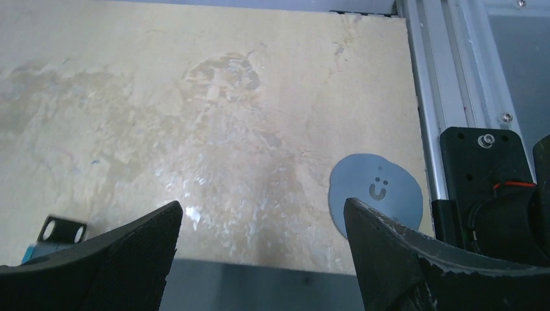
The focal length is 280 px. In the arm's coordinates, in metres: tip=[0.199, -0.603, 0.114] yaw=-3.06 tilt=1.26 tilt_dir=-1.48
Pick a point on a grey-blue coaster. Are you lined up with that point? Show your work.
Grey-blue coaster: at (369, 178)
Where the gripper would land, going straight down: (270, 234)
Error right in the image ~ 0.087 m
Error up in the image ~ 0.048 m
Image right, in the arm's axes = (cos(yaw), sin(yaw)) = (cos(-3.06), sin(-3.06)) = (-0.997, -0.082)
Image up, in the arm's axes = (-sin(yaw), cos(yaw)) = (0.082, -0.997)
Move = error right * image right + error up * image up = 0.087 * (-0.997, -0.082) + 0.048 * (0.082, -0.997) = (-0.083, -0.055) m
New position = tip + move = (0.199, -0.603) + (-0.083, -0.055) = (0.116, -0.658) m
Distance to move = sqrt((-0.083)**2 + (-0.055)**2) = 0.100 m
Lined up (within 0.02 m)? 0.100 >= 0.02, so no
